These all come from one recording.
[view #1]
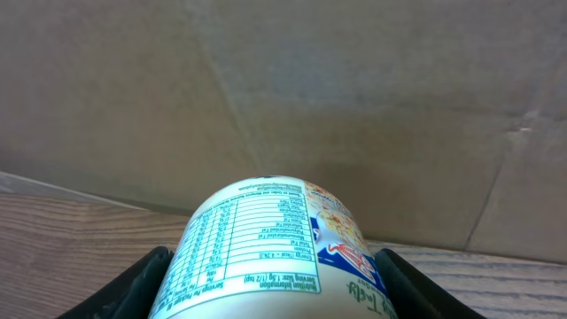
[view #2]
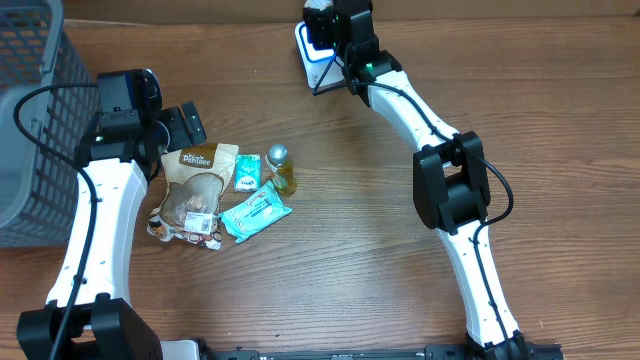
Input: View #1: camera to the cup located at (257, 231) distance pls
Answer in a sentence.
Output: The camera sees the cup located at (257, 231) at a depth of 2.8 inches.
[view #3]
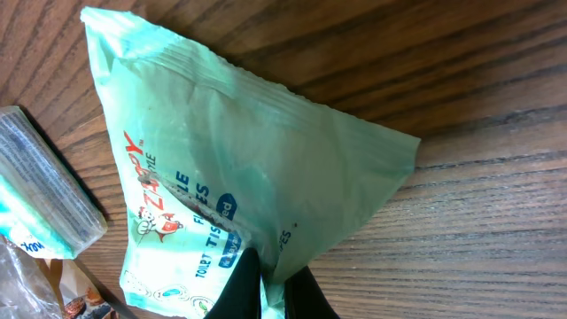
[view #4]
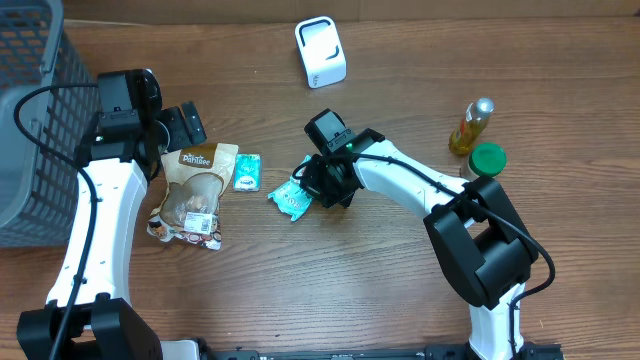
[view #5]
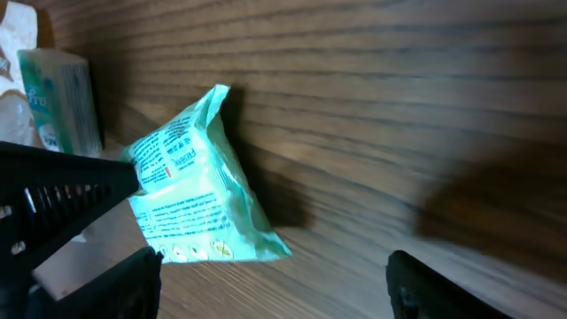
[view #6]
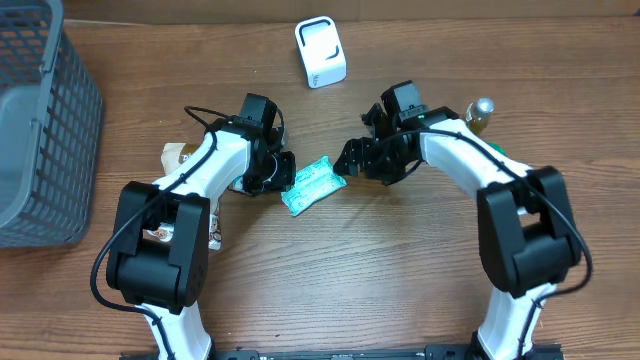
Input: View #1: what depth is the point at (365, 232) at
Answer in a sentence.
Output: The camera sees the point at (365, 232) at a depth of 9.1 inches.
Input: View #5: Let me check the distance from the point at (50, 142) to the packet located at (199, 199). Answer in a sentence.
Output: Measured point to point, the point at (50, 142) and the packet located at (199, 199) are 6.7 inches apart.
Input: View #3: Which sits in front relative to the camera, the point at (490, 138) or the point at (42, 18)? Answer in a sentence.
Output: Out of the point at (490, 138) and the point at (42, 18), closest to the camera is the point at (490, 138).
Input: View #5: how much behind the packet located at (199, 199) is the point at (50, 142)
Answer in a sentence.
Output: The front-to-back separation from the packet located at (199, 199) back to the point at (50, 142) is 3.5 inches.
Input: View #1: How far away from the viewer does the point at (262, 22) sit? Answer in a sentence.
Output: The estimated depth of the point at (262, 22) from the camera is 4.9 inches.
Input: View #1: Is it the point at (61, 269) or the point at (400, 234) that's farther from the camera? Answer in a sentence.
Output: Checking the point at (61, 269) against the point at (400, 234), the farther from the camera turns out to be the point at (61, 269).
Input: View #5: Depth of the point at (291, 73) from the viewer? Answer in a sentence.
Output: By my estimate, the point at (291, 73) is 4.5 inches from the camera.
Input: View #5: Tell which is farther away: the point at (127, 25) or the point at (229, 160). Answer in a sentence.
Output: Between the point at (127, 25) and the point at (229, 160), the one lying at greater depth is the point at (127, 25).
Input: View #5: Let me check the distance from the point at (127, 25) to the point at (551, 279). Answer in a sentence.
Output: The 3D distance between the point at (127, 25) and the point at (551, 279) comes to 8.6 inches.
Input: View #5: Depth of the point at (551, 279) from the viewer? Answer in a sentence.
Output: In camera coordinates, the point at (551, 279) has a depth of 3.3 inches.
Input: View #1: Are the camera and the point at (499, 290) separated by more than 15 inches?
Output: Nope.
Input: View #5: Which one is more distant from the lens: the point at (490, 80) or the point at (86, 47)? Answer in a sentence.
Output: Of the point at (490, 80) and the point at (86, 47), the camera is farther from the point at (86, 47).
